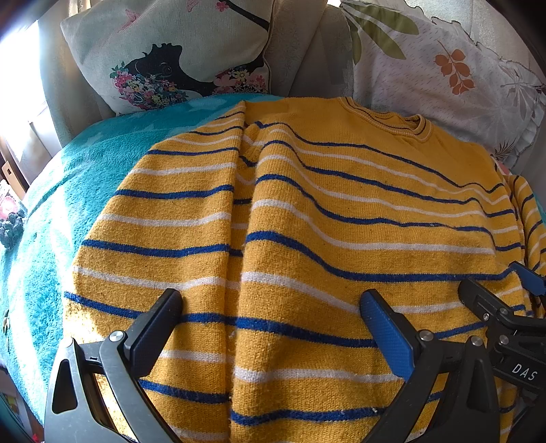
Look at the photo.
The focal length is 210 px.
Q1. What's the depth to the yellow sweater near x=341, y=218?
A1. 13.6 centimeters

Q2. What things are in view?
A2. A striped sweater, patterned pillows, a turquoise cloth and black gripper fingers are in view.

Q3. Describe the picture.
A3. Black gripper fingers reach toward a striped long-sleeved top laid out on a turquoise cloth, with patterned pillows behind it.

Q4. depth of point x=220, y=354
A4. 8.5 centimeters

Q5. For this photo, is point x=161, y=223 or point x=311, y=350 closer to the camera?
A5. point x=311, y=350

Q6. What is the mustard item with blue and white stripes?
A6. A sweater

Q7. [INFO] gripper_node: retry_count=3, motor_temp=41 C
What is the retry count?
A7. 3 retries

